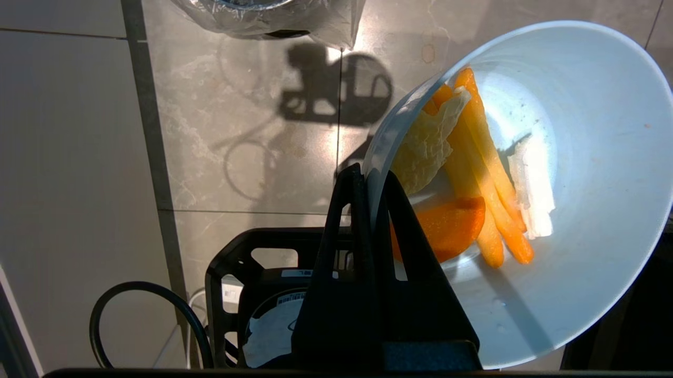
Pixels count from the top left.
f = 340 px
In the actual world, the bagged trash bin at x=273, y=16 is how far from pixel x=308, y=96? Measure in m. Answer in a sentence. The vector from the bagged trash bin at x=273, y=16 to pixel x=308, y=96 has a length of 0.292 metres.
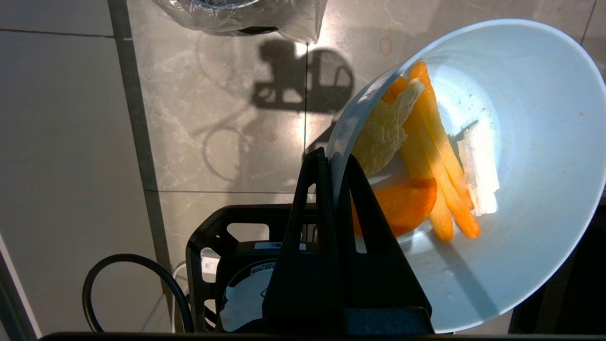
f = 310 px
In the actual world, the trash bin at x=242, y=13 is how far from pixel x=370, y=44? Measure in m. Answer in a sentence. The vector from the trash bin at x=242, y=13 to pixel x=370, y=44 has a length of 0.354 metres.
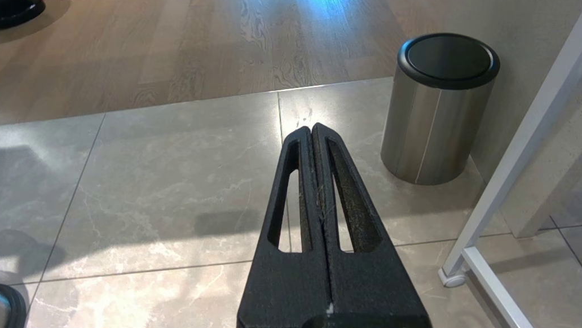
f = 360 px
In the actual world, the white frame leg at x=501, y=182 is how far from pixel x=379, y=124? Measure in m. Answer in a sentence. The vector from the white frame leg at x=501, y=182 to pixel x=379, y=124 has a length of 0.560 metres.
